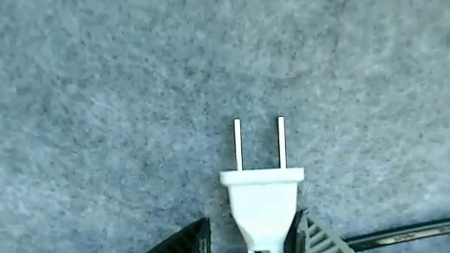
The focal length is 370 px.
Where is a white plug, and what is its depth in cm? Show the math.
Pixel: (263, 195)
Opposite edges: (229, 203), (294, 213)
Apparent size = sqrt((294 - 229)^2 + (213 - 203)^2) = 66 px
Real size ≈ 1.9 cm
Depth = focal length * real size / apparent size = 370 * 1.9 / 66 = 10.7 cm
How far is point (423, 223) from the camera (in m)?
0.12
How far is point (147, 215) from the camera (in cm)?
12.5
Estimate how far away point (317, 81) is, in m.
0.11
